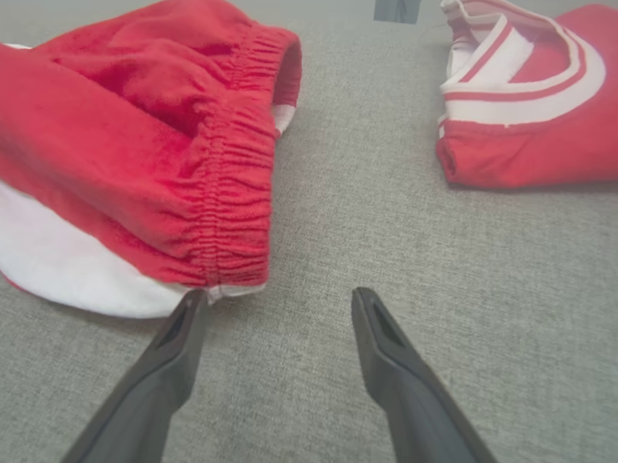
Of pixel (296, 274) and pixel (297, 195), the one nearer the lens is pixel (296, 274).
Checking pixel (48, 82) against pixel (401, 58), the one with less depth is pixel (48, 82).
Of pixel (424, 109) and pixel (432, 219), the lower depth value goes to pixel (432, 219).
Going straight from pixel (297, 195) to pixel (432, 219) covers 57mm.
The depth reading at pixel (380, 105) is 212mm.
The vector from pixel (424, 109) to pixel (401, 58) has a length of 72mm.
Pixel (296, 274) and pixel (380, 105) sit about 124mm from each other.
